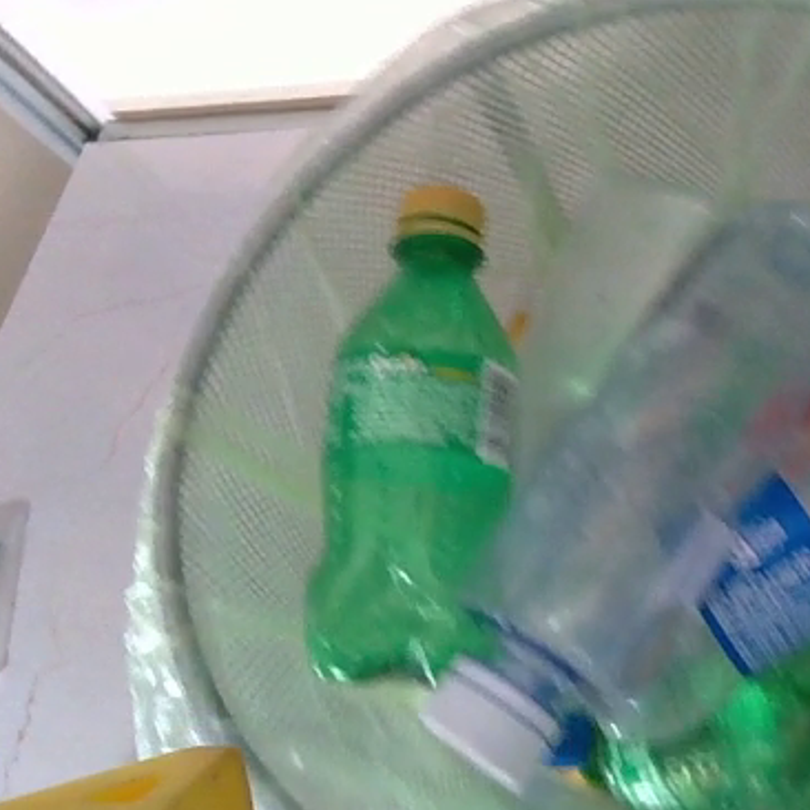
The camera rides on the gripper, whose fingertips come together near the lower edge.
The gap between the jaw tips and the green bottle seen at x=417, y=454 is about 16cm.
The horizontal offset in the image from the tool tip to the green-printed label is 4cm left.
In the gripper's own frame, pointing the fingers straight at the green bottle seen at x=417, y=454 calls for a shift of 4cm left and 3cm down.
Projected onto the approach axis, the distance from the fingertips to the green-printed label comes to 17cm.
